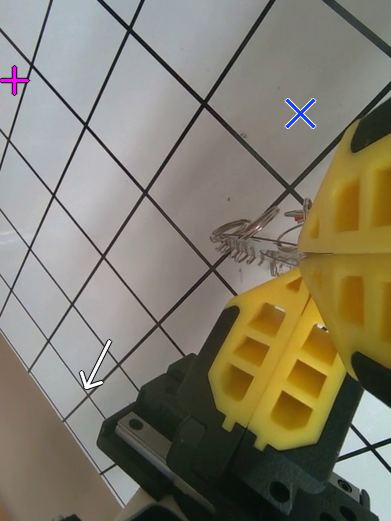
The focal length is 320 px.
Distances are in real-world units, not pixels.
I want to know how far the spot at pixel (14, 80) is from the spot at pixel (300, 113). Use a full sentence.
The 3D distance between the spot at pixel (14, 80) and the spot at pixel (300, 113) comes to 335 millimeters.
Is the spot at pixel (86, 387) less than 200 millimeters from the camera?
no
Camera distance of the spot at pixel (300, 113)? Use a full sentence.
The spot at pixel (300, 113) has a depth from the camera of 229 millimeters.
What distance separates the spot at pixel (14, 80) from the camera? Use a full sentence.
The range from the camera to the spot at pixel (14, 80) is 369 millimeters.
